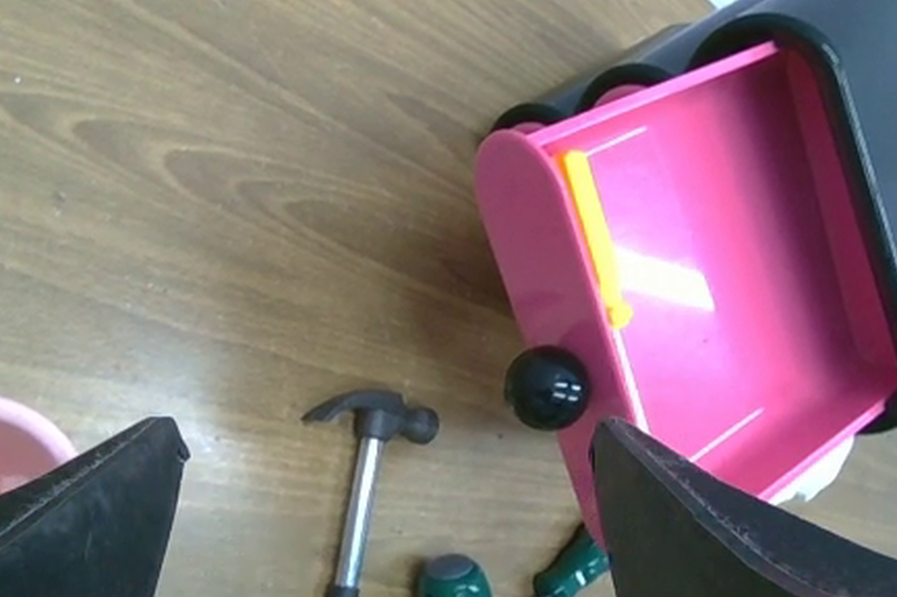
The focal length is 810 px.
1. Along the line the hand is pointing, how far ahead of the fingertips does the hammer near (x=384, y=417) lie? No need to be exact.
roughly 12cm
